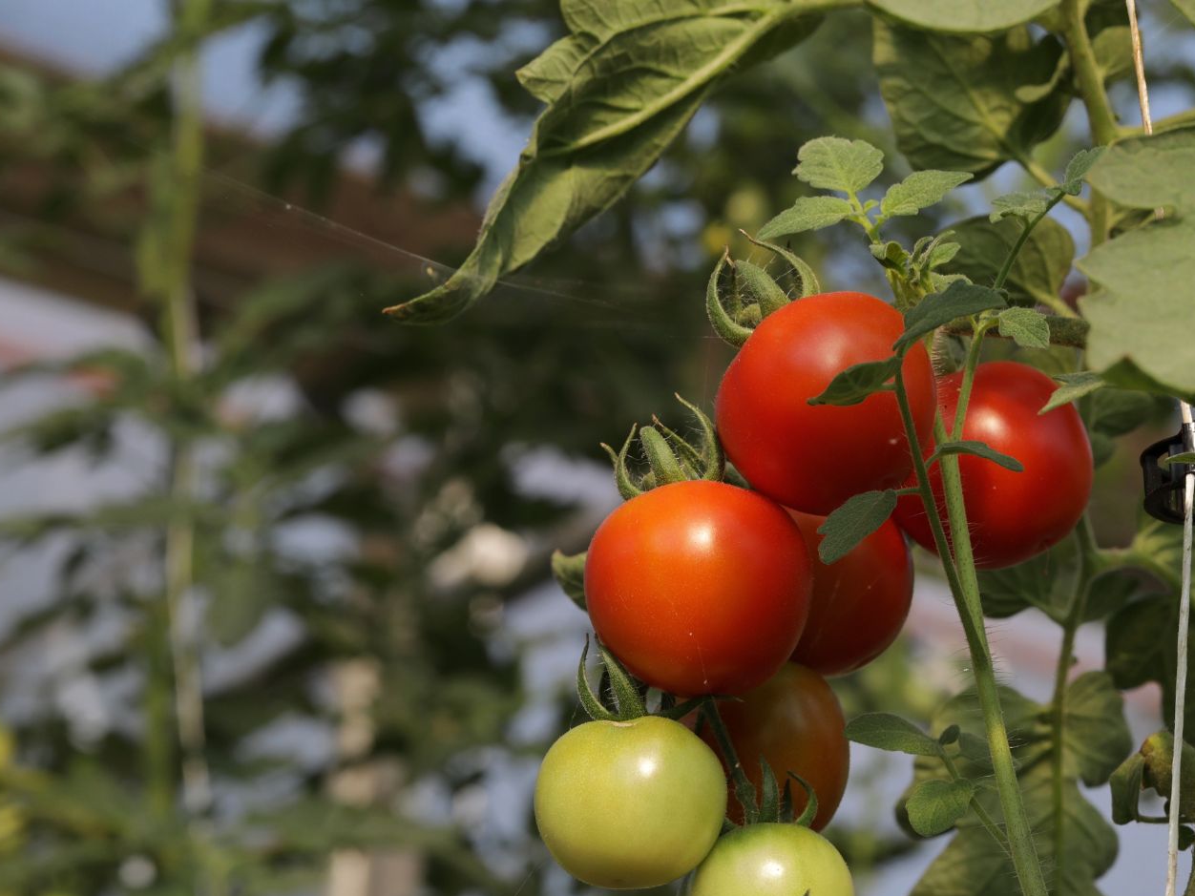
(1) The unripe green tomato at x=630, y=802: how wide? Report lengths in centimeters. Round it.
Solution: roughly 5 cm
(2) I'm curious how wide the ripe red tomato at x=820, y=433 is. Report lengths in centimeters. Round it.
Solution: 6 cm or so.
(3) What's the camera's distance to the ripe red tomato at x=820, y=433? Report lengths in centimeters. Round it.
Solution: 63 cm from the camera.
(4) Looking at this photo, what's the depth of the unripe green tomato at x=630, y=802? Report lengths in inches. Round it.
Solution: Its depth is about 23 in.
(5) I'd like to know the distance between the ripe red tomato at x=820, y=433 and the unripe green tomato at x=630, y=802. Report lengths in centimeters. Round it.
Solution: Roughly 12 cm in a straight line.
